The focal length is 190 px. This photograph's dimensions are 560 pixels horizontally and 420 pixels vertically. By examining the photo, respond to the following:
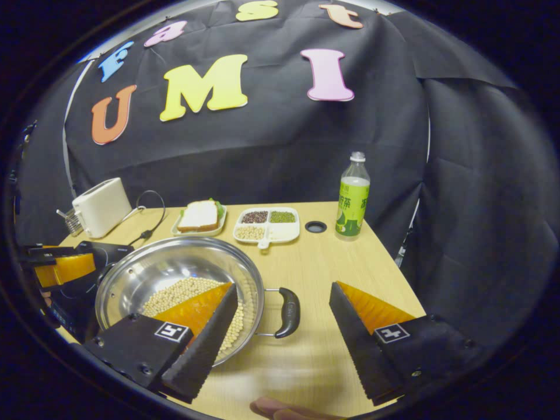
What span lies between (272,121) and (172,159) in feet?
1.39

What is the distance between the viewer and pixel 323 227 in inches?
18.19

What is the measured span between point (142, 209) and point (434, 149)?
118.4cm

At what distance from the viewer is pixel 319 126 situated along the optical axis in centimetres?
61.0

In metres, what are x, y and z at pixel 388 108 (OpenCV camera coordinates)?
(0.416, -0.448, 0.535)

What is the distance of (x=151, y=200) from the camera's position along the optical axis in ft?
2.33

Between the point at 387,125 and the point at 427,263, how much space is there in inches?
26.49

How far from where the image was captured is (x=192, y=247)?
0.31 metres

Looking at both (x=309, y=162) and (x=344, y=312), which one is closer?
(x=344, y=312)

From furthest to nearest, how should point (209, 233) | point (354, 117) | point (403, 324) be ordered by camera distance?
point (354, 117), point (209, 233), point (403, 324)

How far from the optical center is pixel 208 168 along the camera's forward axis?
2.219 feet

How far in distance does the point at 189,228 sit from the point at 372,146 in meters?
0.69

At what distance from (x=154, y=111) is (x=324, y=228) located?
824mm

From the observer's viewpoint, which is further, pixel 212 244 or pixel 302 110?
pixel 302 110

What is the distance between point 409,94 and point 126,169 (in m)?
1.26

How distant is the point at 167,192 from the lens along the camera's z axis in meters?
0.71

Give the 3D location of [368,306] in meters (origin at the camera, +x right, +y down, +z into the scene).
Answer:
(0.057, 0.069, 0.095)

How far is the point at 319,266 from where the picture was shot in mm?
341

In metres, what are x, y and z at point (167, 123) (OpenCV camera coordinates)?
(-0.453, -0.396, 0.584)

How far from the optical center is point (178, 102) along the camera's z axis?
1.804ft

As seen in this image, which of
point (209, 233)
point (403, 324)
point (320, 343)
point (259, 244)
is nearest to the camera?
point (403, 324)

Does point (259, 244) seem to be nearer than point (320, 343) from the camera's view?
No

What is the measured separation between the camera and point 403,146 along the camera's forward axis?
23.50 inches
